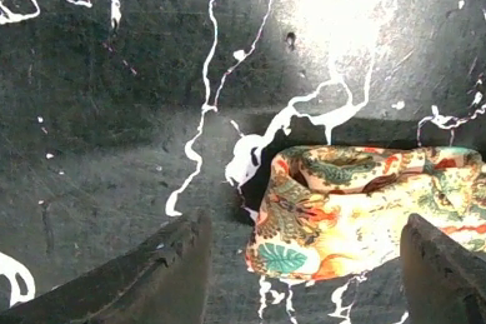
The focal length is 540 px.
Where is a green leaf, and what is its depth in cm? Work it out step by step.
Position in the image: (284, 260)
Endpoints: (258, 255), (304, 264)
Size in the image = sqrt((304 - 258)**2 + (264 - 255)**2) = 47 px
Real size ~ 1.5 cm
Depth = focal length * real size / size in the image = 540 * 1.5 / 47 = 17.2 cm
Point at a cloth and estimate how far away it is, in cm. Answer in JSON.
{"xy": [346, 193], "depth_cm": 17.2}
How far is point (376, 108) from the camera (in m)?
0.189
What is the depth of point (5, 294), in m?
0.185
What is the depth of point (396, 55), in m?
0.181
